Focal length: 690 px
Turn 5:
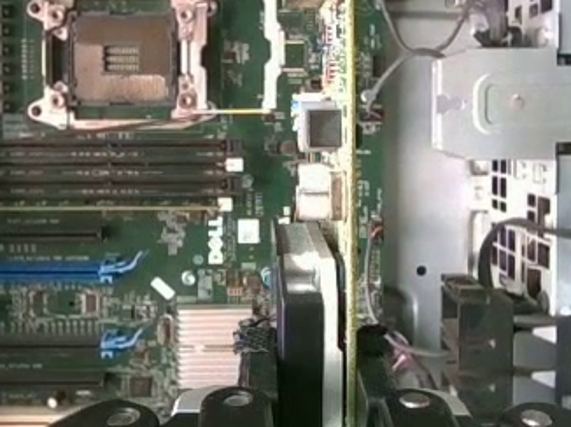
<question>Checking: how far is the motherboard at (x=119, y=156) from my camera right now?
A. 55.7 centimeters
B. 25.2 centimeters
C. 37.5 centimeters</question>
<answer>C</answer>
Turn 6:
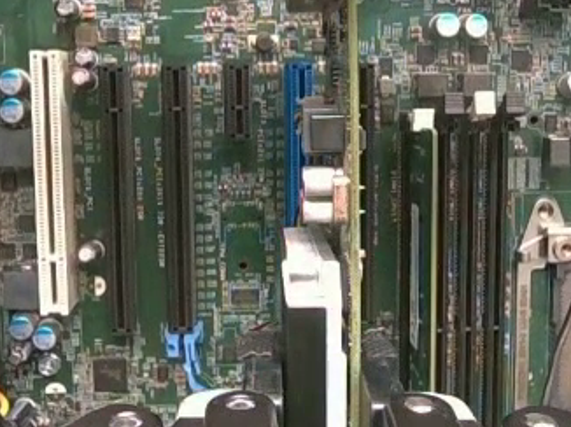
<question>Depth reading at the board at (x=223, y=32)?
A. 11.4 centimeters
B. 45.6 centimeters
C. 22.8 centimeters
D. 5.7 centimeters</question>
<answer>C</answer>
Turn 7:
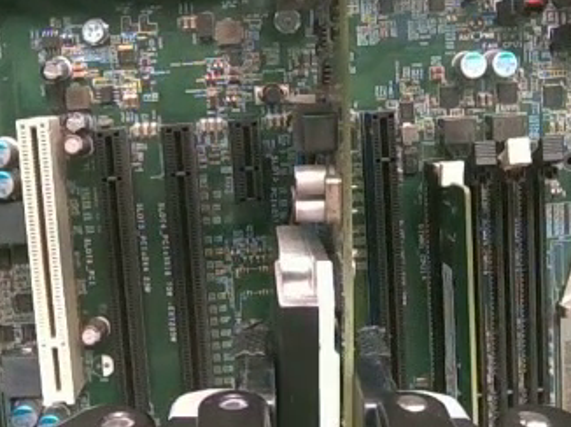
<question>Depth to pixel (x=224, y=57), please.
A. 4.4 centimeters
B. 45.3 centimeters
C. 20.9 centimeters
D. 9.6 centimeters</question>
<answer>C</answer>
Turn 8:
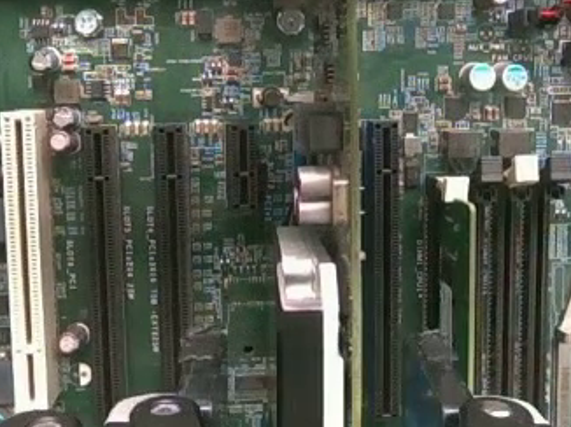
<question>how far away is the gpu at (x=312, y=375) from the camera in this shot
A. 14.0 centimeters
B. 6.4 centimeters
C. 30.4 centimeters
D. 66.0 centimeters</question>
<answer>A</answer>
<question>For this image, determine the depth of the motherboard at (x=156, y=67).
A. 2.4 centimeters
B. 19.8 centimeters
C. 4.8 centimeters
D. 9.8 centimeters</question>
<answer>B</answer>
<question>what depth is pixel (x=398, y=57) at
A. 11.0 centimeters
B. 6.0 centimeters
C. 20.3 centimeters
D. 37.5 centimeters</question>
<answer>C</answer>
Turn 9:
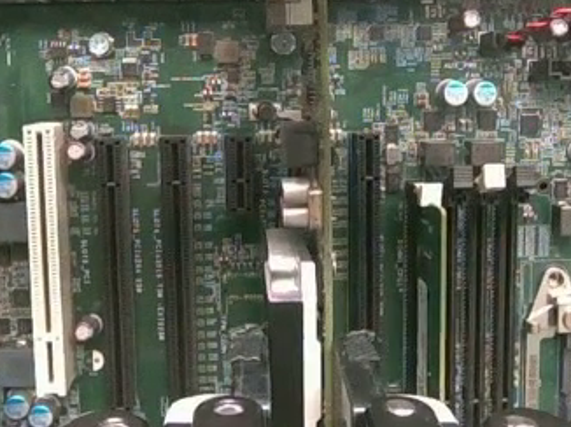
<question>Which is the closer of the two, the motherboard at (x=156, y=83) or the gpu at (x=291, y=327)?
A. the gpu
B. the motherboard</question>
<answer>A</answer>
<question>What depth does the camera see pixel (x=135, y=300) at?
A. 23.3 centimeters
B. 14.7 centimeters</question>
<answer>A</answer>
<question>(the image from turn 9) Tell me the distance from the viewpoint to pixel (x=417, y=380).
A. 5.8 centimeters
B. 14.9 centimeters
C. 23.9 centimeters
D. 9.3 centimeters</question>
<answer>C</answer>
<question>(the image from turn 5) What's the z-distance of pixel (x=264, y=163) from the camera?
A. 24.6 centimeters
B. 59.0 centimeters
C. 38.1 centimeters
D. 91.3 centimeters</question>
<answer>C</answer>
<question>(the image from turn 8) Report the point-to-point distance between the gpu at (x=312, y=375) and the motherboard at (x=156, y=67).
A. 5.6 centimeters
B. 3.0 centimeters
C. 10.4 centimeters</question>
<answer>C</answer>
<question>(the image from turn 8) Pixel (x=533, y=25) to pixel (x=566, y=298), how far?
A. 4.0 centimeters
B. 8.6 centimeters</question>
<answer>B</answer>
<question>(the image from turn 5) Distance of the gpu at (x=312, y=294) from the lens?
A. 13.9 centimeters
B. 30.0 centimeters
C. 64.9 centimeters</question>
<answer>A</answer>
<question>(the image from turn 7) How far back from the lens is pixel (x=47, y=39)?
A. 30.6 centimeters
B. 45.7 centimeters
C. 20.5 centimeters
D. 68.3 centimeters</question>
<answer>C</answer>
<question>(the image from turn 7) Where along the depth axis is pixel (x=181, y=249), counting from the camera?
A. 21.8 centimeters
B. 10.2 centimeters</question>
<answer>A</answer>
